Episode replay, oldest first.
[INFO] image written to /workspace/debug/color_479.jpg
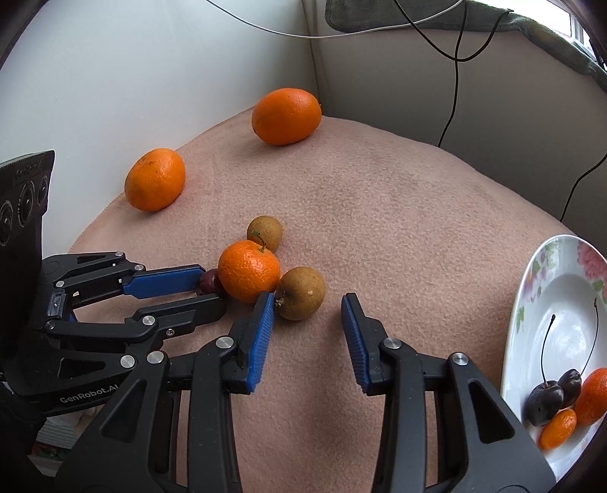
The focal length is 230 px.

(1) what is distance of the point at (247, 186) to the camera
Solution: ~20.4 cm
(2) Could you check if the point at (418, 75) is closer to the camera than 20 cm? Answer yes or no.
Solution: No
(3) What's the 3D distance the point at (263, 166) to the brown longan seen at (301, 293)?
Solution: ~15.1 cm
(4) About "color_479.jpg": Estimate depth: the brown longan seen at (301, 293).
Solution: ~11.2 cm
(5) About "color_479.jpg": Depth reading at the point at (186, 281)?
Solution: ~14.1 cm
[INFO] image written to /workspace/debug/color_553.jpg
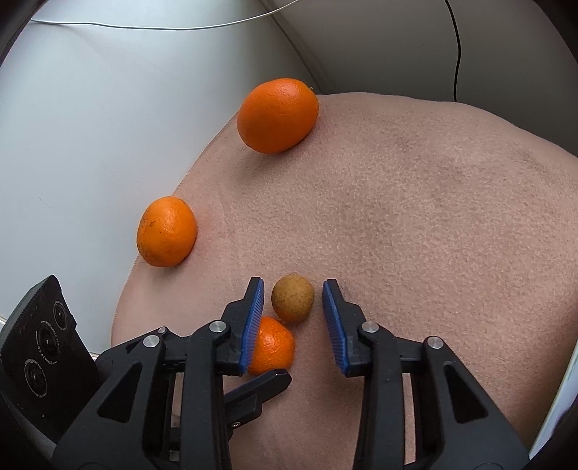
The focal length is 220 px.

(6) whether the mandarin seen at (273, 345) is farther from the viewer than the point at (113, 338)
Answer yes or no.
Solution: No
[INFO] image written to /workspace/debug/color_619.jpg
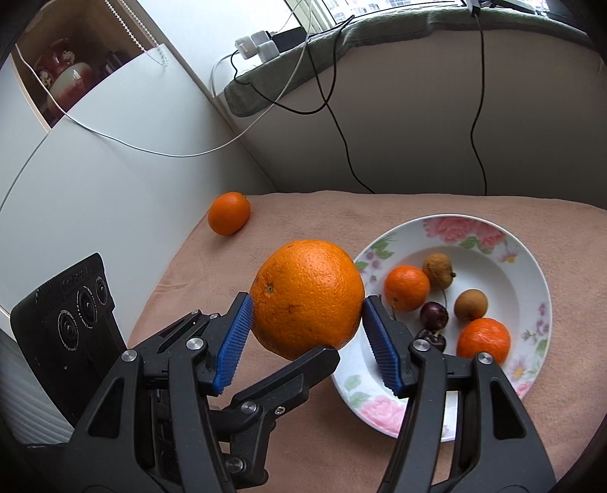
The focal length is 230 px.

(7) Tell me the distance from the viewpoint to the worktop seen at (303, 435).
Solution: ~14.6 cm
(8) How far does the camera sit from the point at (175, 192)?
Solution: ~41.4 cm
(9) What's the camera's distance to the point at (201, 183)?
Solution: ~45.9 cm
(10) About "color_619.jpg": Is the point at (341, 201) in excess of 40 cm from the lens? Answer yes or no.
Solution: No
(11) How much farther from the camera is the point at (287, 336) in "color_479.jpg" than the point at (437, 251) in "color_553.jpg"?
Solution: 2.3 cm
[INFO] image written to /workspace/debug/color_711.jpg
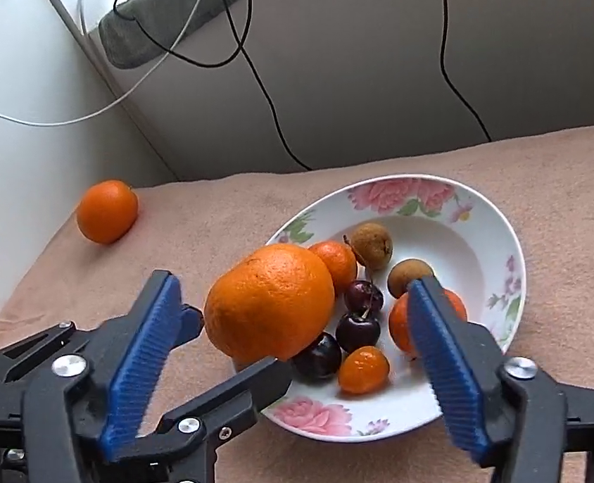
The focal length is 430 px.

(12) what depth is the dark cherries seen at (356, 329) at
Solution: ~23.8 cm
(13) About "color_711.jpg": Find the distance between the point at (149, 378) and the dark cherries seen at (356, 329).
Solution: ~16.3 cm
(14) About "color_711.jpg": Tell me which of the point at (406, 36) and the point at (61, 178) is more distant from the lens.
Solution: The point at (61, 178)
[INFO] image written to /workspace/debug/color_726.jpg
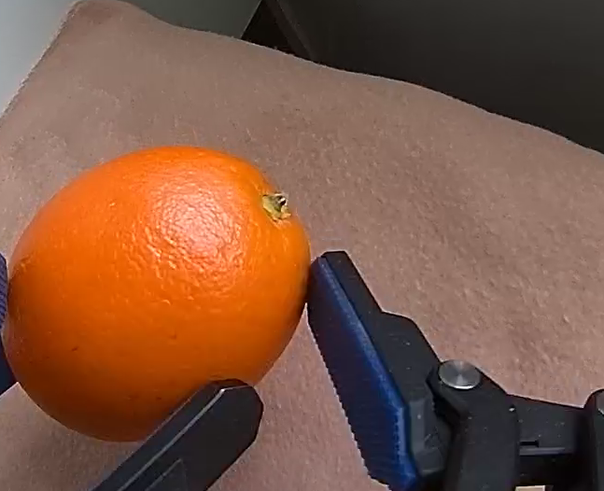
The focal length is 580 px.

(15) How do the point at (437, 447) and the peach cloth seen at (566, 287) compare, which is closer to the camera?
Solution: The point at (437, 447)
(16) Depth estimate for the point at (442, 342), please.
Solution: ~16.6 cm
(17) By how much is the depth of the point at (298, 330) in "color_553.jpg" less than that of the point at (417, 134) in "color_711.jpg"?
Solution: 35.7 cm
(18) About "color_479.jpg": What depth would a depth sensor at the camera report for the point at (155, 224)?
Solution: ~19.9 cm
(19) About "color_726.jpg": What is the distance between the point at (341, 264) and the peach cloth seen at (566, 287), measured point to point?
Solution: ~8.4 cm
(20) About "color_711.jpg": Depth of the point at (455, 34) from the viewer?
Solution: ~37.1 cm
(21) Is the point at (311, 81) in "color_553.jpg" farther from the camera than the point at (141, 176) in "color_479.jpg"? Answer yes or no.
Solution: Yes
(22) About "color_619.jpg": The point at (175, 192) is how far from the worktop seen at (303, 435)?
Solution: ~45.6 cm
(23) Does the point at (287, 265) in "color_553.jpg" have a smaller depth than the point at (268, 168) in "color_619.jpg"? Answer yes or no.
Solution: Yes
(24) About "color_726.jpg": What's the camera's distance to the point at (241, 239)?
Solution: ~10.6 cm
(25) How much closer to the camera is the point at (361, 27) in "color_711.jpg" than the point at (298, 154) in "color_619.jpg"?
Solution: 7.6 cm
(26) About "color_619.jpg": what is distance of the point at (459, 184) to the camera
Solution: ~33.2 cm
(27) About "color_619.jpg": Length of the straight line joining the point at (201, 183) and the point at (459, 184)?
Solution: ~50.7 cm
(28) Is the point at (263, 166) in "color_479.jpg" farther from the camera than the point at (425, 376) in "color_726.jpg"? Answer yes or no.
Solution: Yes
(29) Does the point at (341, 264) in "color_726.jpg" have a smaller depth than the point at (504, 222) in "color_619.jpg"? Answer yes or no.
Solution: Yes
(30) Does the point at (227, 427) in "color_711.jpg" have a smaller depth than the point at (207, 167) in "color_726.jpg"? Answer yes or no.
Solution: No
